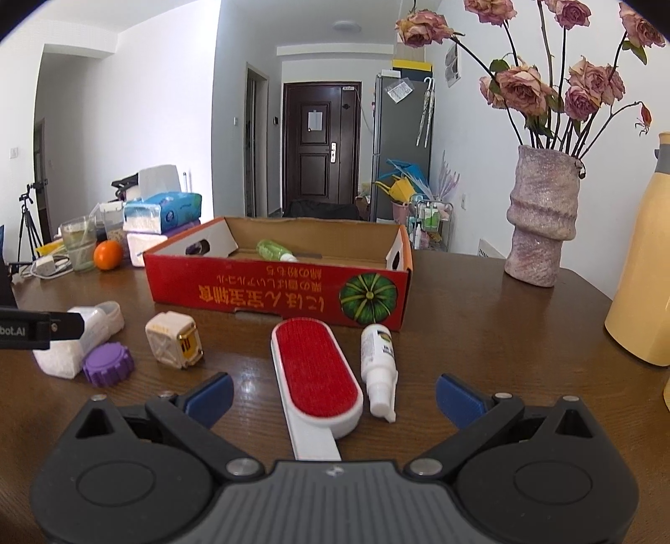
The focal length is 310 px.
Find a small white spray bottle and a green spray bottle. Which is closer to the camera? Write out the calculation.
Small white spray bottle: pixel (379, 368), depth: about 23.8 cm
Green spray bottle: pixel (274, 250), depth: about 49.4 cm
Depths: 23.8 < 49.4
Answer: small white spray bottle
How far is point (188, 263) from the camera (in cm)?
33.3
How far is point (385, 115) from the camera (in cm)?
256.8
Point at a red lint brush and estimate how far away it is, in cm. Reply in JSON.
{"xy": [314, 373], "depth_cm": 22.5}
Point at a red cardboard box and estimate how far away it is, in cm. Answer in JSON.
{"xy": [277, 289], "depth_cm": 33.1}
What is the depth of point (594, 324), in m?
0.353
